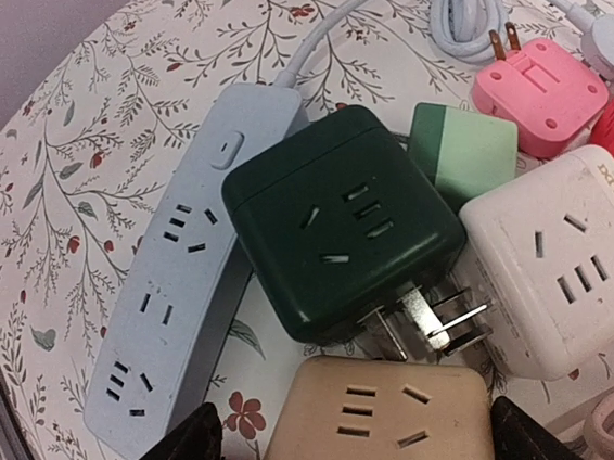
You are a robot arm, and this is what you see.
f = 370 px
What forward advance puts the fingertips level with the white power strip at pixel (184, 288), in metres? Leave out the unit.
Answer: 0.047
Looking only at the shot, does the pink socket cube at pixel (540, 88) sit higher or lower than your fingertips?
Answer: Higher.
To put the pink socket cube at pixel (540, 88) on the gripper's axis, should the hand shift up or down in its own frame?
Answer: up
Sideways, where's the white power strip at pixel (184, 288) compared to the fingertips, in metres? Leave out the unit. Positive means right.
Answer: -0.063
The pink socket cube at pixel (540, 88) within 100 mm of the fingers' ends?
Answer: No.
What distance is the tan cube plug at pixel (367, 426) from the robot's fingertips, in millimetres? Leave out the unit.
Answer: 14
